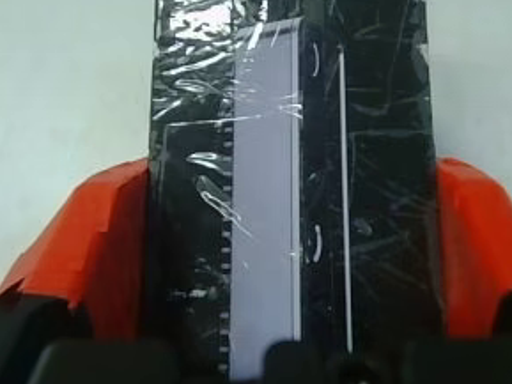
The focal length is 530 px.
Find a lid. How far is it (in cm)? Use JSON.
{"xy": [287, 170], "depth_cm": 10.9}
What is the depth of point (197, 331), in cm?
10.3
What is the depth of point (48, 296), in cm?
7.8
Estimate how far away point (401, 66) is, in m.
0.11
